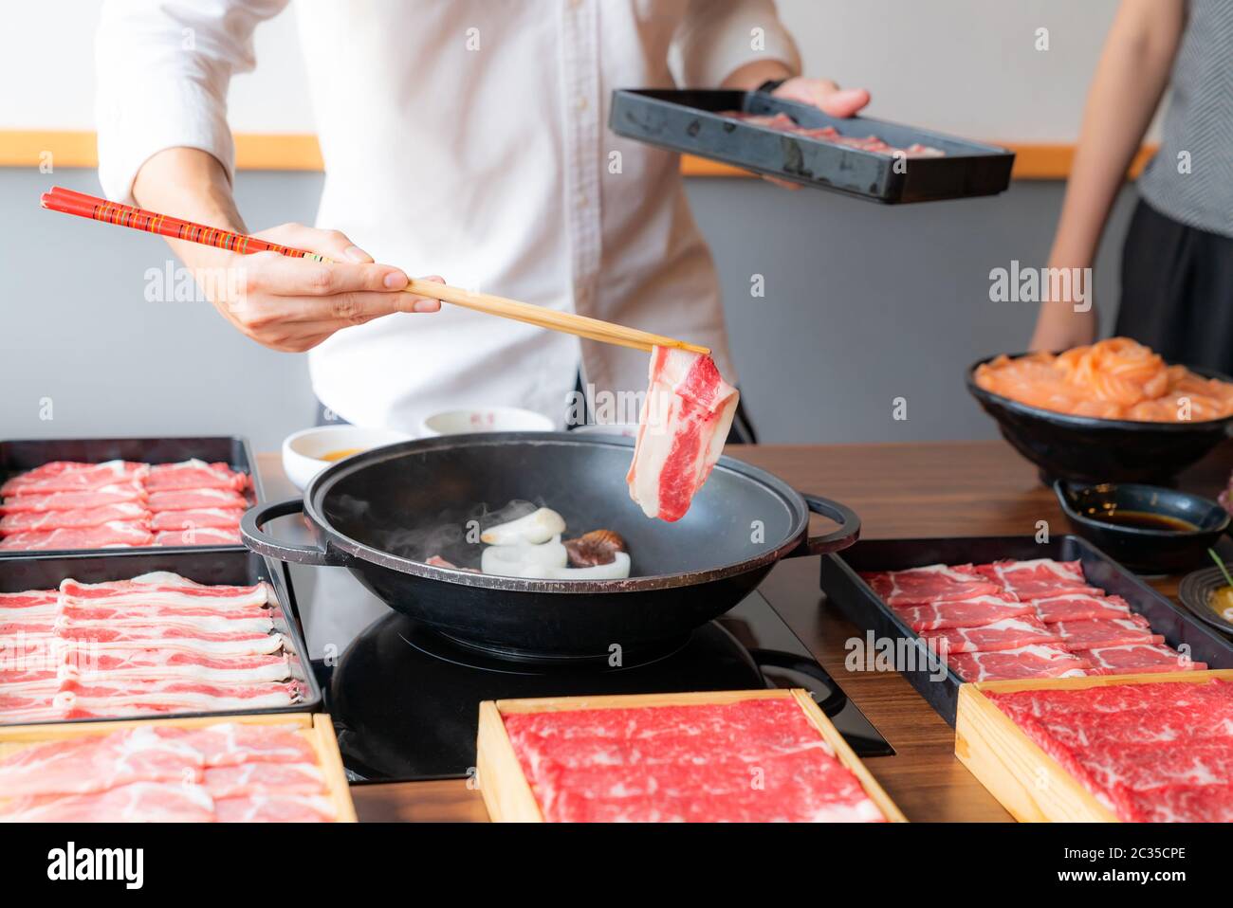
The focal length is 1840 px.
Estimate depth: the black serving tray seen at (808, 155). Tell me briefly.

I'd say 1.28 meters.

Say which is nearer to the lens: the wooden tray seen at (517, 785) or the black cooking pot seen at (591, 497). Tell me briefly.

That's the wooden tray.

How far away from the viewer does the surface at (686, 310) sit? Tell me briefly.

I'd say 1.49 meters.

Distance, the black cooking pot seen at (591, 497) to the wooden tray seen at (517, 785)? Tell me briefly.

Around 0.35 meters, point to point.

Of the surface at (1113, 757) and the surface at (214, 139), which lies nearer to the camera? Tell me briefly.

That would be the surface at (1113, 757).

